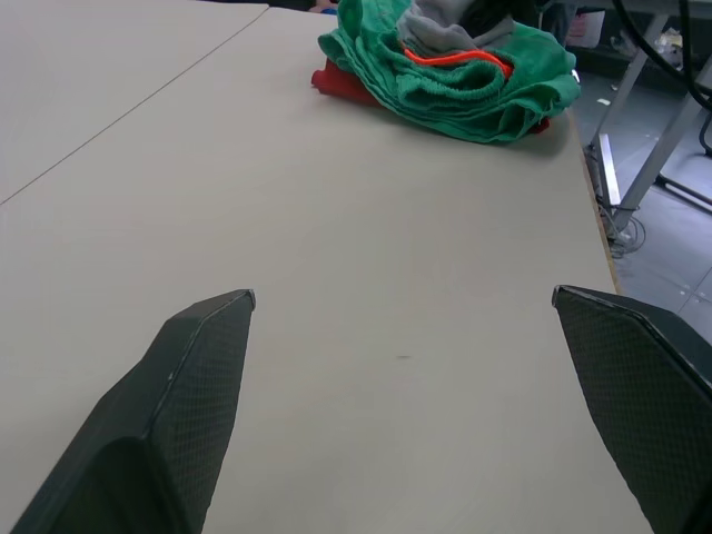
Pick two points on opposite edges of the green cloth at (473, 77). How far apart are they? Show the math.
Actual size: about 22.8 cm
Endpoints: (319, 44), (573, 99)
Size in the image = sqrt((573 - 319)^2 + (99 - 44)^2) = 260 px
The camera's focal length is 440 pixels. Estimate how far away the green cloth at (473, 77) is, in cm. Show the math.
Distance = focal length * actual size / size in the image = 440 * 22.8 / 260 = 38.6 cm
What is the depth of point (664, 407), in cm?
6.6
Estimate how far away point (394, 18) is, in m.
0.45
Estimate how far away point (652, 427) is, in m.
0.07
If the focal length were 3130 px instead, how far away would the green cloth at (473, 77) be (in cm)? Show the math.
Distance = focal length * actual size / size in the image = 3130 * 22.8 / 260 = 274.5 cm
